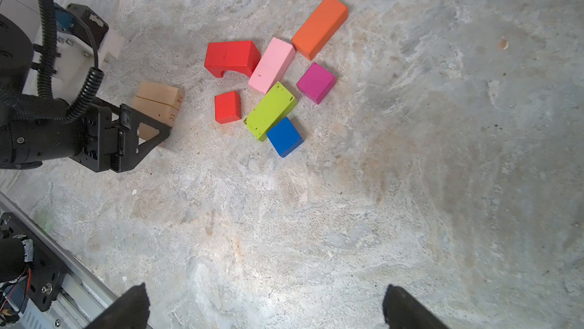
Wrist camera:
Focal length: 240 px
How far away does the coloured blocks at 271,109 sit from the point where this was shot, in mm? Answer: It's roughly 275mm from the lens.
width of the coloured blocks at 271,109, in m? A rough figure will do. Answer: 0.03m wide.
